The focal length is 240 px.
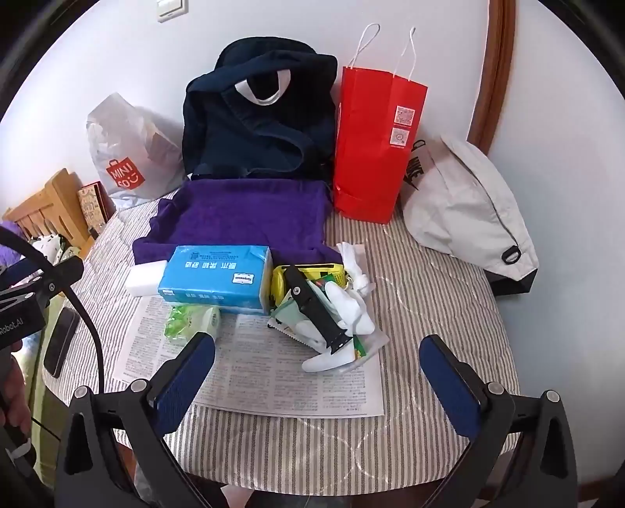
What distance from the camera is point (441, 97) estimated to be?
1.466ft

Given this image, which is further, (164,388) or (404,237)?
(404,237)

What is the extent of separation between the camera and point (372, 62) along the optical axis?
1.300 ft

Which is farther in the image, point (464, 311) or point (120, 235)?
point (120, 235)

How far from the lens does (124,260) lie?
0.384m

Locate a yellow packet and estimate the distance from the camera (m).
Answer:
(308, 274), 0.346 m

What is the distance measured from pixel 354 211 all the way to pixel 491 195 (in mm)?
249

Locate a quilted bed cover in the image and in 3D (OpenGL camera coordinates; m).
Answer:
[429, 289], at (0.183, -0.038, -0.360)

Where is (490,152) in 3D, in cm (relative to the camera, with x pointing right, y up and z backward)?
(47.1, 31.0, -47.5)

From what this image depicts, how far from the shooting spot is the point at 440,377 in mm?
81

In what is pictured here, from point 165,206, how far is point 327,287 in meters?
0.401

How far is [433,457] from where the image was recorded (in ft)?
0.646

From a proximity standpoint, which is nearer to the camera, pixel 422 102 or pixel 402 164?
pixel 422 102

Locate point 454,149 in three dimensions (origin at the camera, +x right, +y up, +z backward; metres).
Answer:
(0.264, 0.225, -0.369)

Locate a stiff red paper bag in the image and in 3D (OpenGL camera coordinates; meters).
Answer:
[375, 141], at (0.089, 0.194, -0.329)

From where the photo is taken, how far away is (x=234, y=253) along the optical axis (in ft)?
1.046

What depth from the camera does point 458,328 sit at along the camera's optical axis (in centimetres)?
31.4

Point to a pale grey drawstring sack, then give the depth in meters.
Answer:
[465, 207], 0.317 meters

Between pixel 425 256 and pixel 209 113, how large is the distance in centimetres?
58.0

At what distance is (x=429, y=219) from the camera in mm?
385

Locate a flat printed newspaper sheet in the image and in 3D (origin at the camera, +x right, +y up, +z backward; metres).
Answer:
(273,375), at (-0.054, -0.134, -0.270)

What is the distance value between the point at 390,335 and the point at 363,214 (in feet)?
0.770
